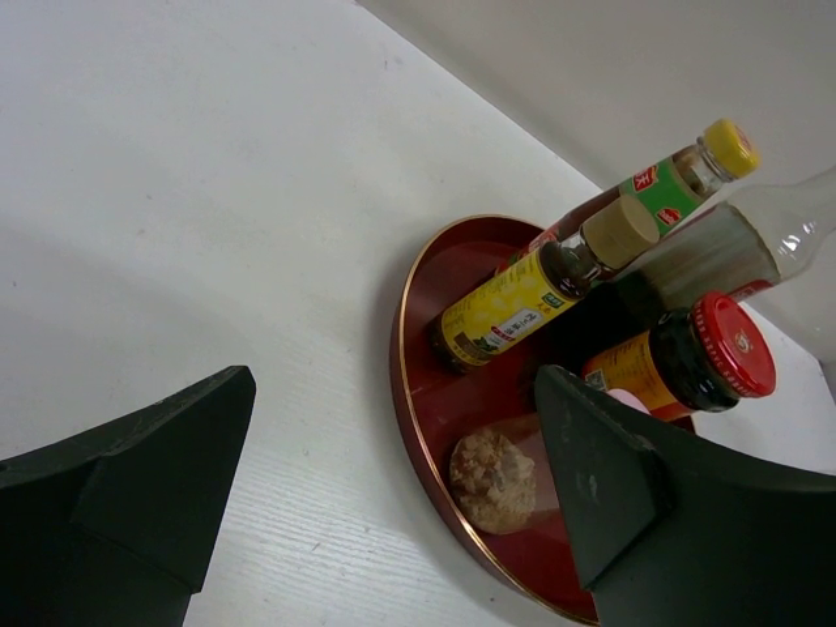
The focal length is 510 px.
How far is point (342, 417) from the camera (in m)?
0.284
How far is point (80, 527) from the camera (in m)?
0.073
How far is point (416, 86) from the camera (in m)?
0.487
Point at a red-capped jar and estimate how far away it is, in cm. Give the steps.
Pixel: (703, 359)
Edge pixels: (657, 323), (698, 410)
Apparent size = sqrt((698 - 657)^2 + (410 - 323)^2) = 96 px
Actual size: about 5.6 cm
Depth = focal length * actual size / apparent size = 510 * 5.6 / 96 = 29.8 cm
